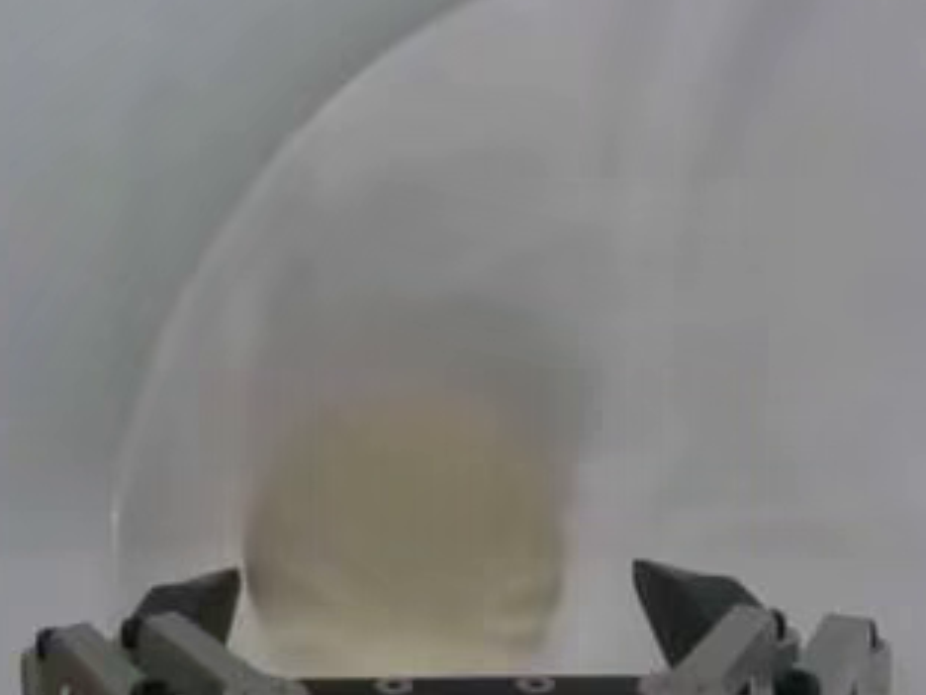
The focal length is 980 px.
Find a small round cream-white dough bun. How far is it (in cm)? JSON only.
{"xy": [405, 527], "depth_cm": 24.5}
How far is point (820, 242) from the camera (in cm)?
24.1
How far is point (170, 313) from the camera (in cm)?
24.8
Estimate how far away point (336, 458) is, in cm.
24.1
